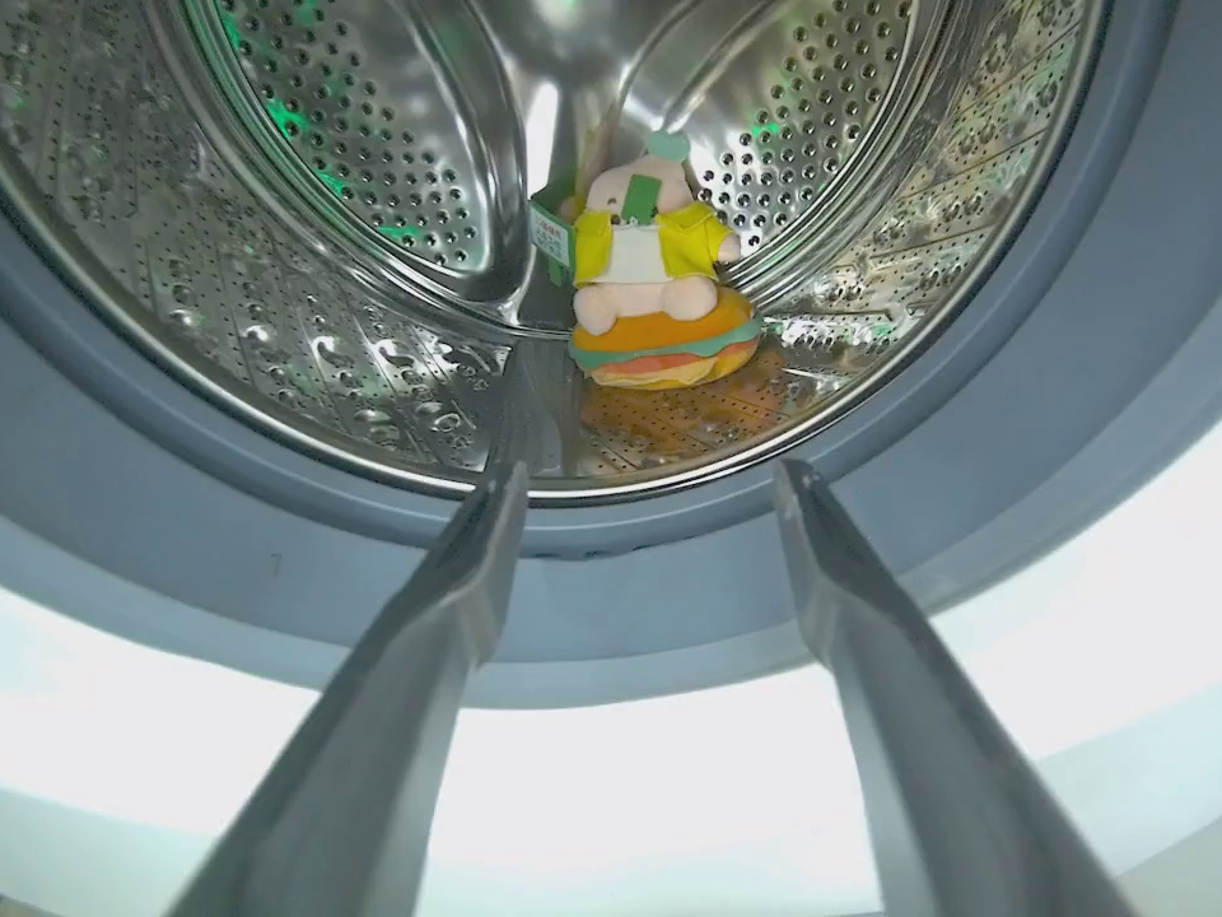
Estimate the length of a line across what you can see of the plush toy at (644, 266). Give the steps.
Real size: about 12.2 cm
Endpoints: (575, 284), (738, 242)
Size in the image = sqrt((738 - 575)^2 + (284 - 242)^2) = 168 px
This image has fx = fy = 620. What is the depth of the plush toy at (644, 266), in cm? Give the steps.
Depth = focal length * real size / size in the image = 620 * 12.2 / 168 = 45.0 cm
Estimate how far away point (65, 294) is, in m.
0.197
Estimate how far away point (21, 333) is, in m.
0.178
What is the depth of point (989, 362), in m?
0.172
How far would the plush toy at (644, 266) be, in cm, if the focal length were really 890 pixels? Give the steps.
Depth = focal length * real size / size in the image = 890 * 12.2 / 168 = 64.6 cm
